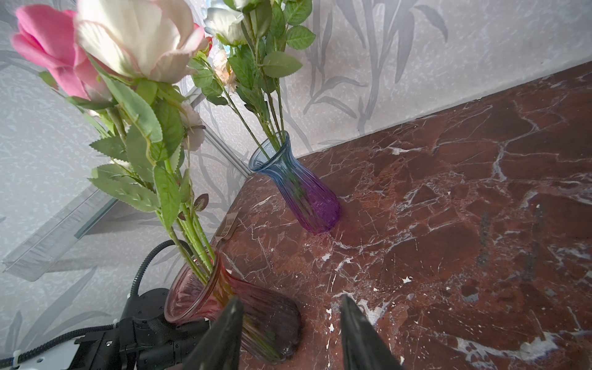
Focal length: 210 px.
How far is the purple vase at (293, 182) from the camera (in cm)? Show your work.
True size ≈ 23.4 cm
Edges: (263, 143), (329, 229)
Size in pixels = sqrt((329 - 263)^2 + (229 - 143)^2) = 108 px
Distance = focal length * true size / size in pixels = 210 * 23.4 / 108 = 45.5 cm
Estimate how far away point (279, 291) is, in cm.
46.4
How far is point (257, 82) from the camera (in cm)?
33.4
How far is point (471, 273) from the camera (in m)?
0.283
